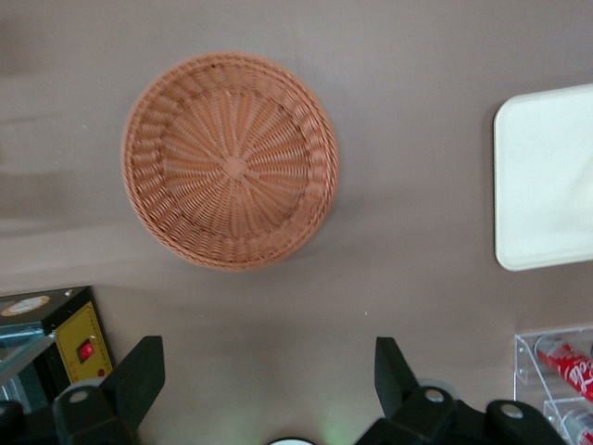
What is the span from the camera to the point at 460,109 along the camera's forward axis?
520mm

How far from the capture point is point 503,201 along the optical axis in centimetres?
55.2

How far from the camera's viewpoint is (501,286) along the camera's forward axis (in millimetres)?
593

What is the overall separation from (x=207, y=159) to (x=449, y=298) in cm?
44.9

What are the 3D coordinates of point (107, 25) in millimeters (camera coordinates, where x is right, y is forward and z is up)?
(-263, 492, 278)

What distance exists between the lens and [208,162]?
0.527 metres

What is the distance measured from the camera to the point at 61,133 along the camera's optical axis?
0.529 meters

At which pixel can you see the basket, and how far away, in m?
(232, 159), 0.526 m

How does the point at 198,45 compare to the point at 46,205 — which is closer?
the point at 198,45

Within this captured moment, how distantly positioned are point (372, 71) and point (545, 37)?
24.0 centimetres

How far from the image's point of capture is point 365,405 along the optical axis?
654 mm

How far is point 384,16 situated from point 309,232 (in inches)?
12.34

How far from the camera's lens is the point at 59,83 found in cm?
51.2

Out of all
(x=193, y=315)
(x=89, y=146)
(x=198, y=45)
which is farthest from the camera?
(x=193, y=315)

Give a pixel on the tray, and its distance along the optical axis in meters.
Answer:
[547,185], 0.545 meters

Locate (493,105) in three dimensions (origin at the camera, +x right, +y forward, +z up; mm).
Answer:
(282, 518, 177)

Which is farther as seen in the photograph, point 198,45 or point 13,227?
point 13,227

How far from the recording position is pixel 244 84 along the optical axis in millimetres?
493

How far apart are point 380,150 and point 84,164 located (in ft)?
1.464
